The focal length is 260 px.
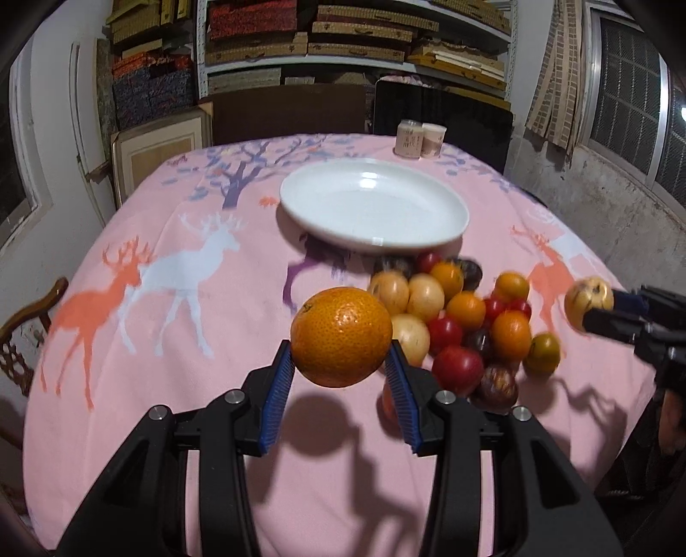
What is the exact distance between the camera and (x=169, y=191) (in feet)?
1.307

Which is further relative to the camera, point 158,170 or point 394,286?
point 158,170

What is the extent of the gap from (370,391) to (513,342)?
0.119m

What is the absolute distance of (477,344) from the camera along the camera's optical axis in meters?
0.183

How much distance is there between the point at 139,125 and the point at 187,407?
1.636 m

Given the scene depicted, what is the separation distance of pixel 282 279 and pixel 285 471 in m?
0.175

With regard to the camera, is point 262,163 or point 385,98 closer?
point 262,163

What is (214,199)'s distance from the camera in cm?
37.7

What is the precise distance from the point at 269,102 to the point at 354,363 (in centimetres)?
144.8

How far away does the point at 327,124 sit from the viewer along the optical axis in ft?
4.075

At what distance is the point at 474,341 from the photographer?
18.6cm

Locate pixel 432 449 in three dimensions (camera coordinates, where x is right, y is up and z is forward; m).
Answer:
(0.027, -0.048, 0.061)

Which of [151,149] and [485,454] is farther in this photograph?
[151,149]

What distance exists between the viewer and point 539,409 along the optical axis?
0.154m

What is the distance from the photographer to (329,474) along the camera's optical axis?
0.131m

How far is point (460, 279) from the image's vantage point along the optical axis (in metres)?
0.223

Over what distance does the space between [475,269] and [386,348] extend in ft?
0.648

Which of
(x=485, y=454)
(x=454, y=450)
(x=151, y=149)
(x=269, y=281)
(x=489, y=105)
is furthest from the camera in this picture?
(x=489, y=105)

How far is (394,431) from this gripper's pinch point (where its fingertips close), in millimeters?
81

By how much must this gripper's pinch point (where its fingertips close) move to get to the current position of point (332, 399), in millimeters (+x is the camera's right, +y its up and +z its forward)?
(-4, -48, 42)

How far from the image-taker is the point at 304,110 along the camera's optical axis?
1173 millimetres

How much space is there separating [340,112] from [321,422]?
146.2cm

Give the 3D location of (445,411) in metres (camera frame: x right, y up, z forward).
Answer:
(0.032, -0.039, 0.068)

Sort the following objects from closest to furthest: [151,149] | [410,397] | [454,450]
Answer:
[454,450] < [410,397] < [151,149]

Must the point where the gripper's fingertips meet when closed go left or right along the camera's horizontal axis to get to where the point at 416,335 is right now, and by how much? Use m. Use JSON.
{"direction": "right", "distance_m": 0.055}

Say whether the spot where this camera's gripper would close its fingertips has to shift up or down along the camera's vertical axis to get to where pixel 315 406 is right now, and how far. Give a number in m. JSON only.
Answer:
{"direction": "down", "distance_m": 0.051}

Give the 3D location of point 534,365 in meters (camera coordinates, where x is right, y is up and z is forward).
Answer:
(0.171, -0.072, 0.175)
